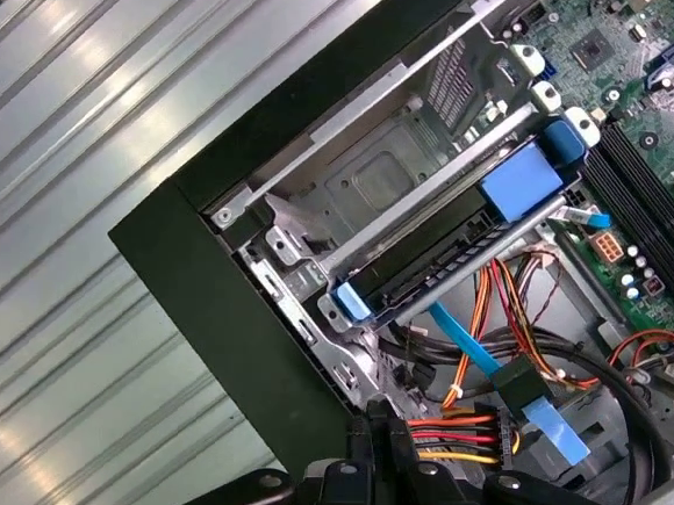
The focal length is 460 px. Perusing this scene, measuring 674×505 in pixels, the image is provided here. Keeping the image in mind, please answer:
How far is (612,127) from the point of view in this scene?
30.1 cm

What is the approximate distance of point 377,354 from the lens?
26.9cm

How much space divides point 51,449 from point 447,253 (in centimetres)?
37.8

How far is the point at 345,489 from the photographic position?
0.093 metres

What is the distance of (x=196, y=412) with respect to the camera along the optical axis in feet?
1.196

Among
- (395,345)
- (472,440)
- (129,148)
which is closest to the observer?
(472,440)

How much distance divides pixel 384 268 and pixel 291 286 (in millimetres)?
39

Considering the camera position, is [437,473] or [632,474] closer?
[437,473]

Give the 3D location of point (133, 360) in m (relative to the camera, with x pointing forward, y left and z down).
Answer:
(0.369, 0.165, 0.087)

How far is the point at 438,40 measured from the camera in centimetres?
17.4

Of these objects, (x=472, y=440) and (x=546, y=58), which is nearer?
(x=472, y=440)

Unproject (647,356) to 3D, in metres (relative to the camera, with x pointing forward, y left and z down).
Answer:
(0.309, -0.215, 0.072)

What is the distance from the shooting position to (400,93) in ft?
0.987

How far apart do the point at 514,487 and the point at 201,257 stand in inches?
5.21

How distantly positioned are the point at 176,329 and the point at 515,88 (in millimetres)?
296

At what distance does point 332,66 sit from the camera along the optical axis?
0.563 ft

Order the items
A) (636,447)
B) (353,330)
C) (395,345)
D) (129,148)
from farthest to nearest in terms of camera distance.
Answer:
(129,148) → (395,345) → (636,447) → (353,330)

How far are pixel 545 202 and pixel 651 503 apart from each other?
0.127m

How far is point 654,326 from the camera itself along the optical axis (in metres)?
0.306

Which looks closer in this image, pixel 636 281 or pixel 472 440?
pixel 472 440

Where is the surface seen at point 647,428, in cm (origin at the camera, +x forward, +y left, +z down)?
(22.8, -16.0, 9.1)

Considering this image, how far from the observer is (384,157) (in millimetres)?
338

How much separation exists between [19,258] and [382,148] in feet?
1.009
